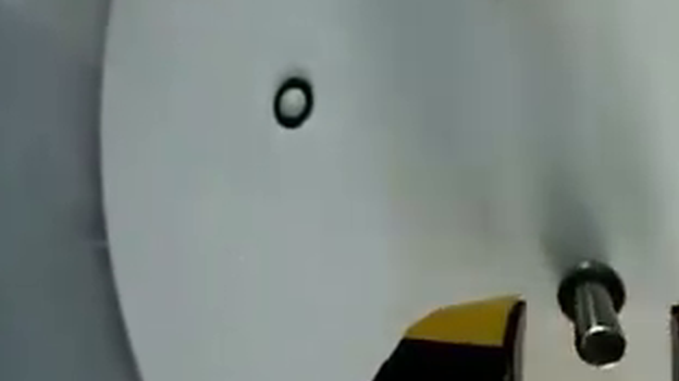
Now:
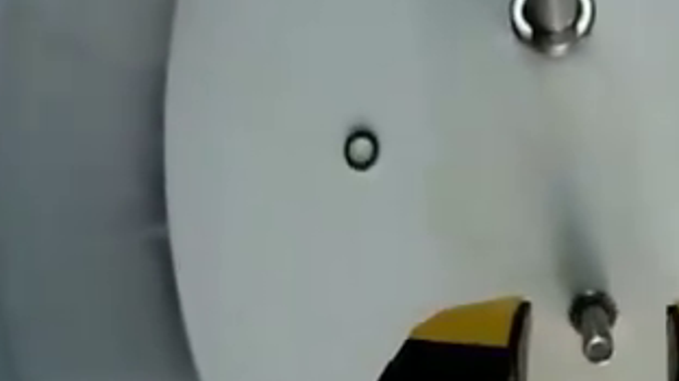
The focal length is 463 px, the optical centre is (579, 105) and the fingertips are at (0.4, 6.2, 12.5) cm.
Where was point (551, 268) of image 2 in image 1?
[535, 240]
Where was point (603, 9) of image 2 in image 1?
out of view
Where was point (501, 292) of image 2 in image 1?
[491, 288]
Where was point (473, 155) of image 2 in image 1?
[427, 99]
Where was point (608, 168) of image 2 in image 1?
[598, 105]
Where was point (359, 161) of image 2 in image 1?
[290, 116]
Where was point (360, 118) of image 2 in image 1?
[293, 64]
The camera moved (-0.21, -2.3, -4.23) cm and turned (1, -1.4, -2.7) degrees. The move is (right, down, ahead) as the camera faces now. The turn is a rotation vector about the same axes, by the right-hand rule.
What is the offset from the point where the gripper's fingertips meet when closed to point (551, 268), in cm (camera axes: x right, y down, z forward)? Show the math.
Match in image 1: (535, 240)
Lens distortion: too large to triangulate
Depth by eye ≈ 18.2 cm
Right of the camera ≈ -1.1 cm
Down from the camera ≈ 6.7 cm
Offset = (right, down, depth) - fingertips = (-1.1, 6.7, 18.2) - (0.4, 6.2, 12.5) = (-1.5, 0.5, 5.7) cm
Between the fingers? no
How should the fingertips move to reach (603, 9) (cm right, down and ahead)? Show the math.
Match in image 1: out of view, so can't triangulate
Depth by eye ≈ 20.9 cm
Right of the camera = (x - centre x) * depth / focal length = (603 - 579) * 20.9 / 463 = 1.1 cm
Down from the camera = (y - centre y) * depth / focal length = (9 - 105) * 20.9 / 463 = -4.3 cm
Offset = (right, down, depth) - fingertips = (1.1, -4.3, 20.9) - (0.4, 6.2, 12.5) = (0.7, -10.5, 8.4) cm
Between the fingers? no
